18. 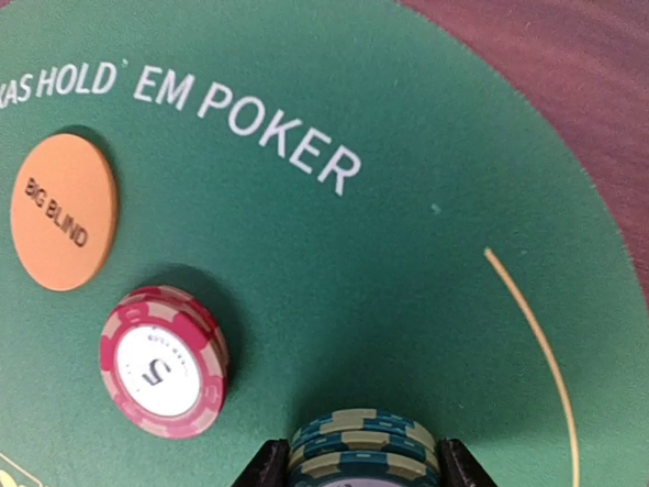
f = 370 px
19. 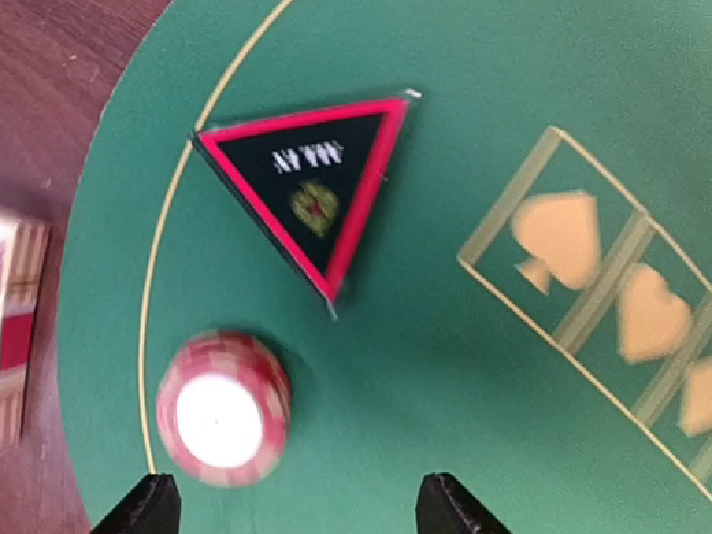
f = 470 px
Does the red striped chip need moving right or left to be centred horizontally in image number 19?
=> right
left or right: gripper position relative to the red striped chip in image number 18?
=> right
